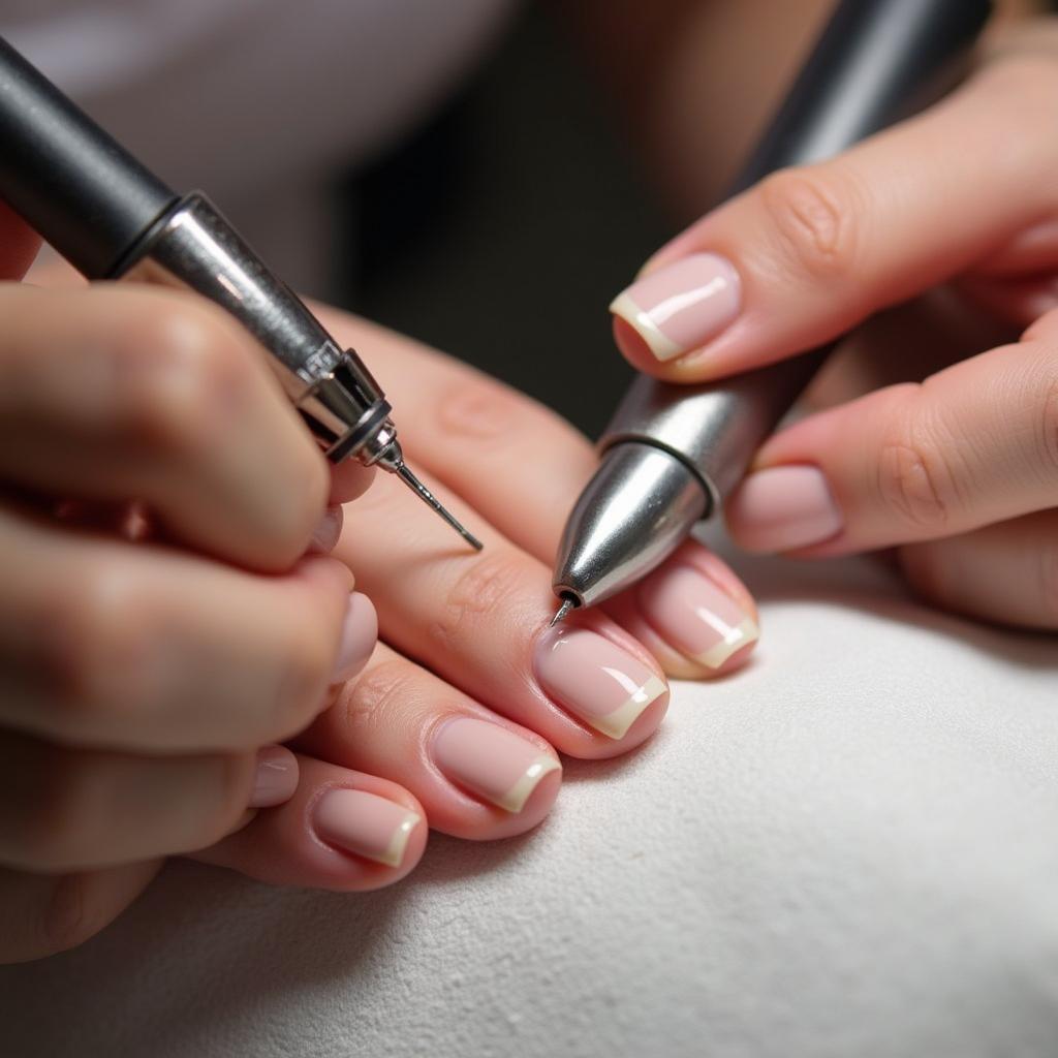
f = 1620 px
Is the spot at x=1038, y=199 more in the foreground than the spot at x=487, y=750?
No
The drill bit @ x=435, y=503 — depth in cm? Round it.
About 15 cm
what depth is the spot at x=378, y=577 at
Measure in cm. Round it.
About 17 cm
